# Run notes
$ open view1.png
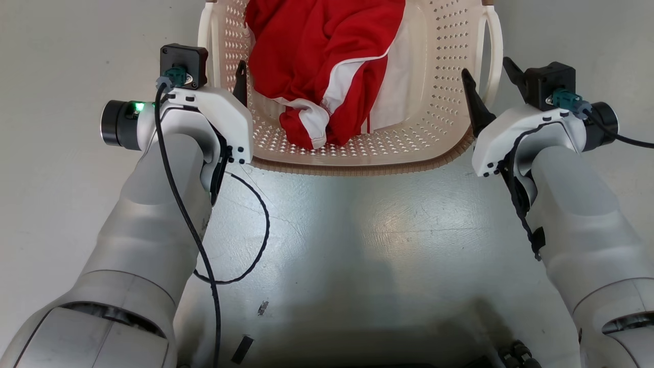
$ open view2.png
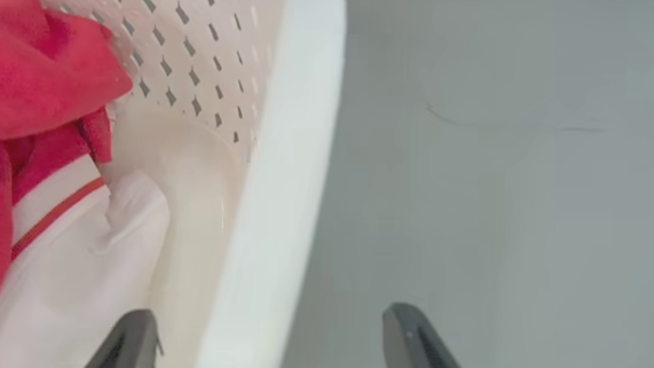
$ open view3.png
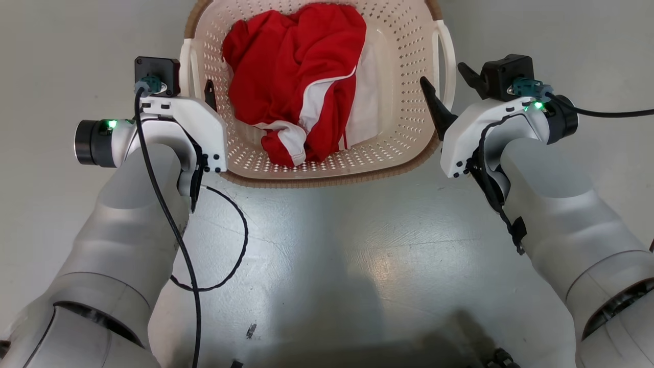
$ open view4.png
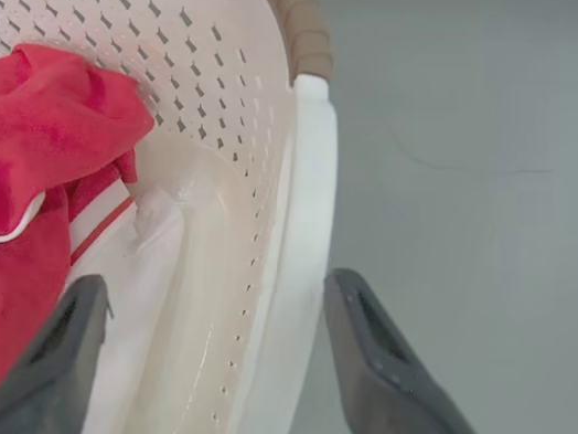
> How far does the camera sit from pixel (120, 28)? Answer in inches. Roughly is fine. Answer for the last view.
I'd say 7 inches.
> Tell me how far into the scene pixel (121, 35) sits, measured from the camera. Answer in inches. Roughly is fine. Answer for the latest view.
7 inches.
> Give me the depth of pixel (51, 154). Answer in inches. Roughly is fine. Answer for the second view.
Approximately 7 inches.
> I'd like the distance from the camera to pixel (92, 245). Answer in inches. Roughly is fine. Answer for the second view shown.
7 inches.
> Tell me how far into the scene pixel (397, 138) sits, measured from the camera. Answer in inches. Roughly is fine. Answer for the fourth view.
Around 12 inches.
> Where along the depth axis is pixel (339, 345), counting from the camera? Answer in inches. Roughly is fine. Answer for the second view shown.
9 inches or so.
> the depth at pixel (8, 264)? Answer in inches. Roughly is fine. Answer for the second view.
It's 6 inches away.
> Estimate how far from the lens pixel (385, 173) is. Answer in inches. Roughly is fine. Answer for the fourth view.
12 inches from the camera.
